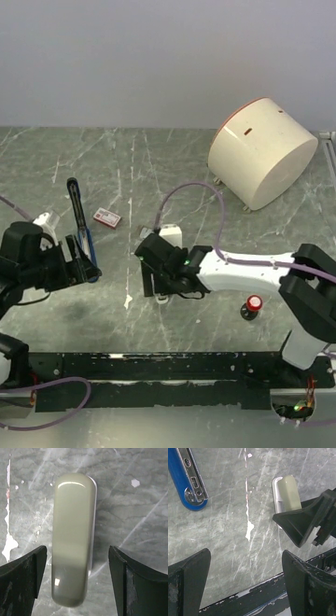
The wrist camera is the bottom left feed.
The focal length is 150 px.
- Fingertips to the beige bar at [74, 518], what's the distance? Measure in cm.
= 5.0
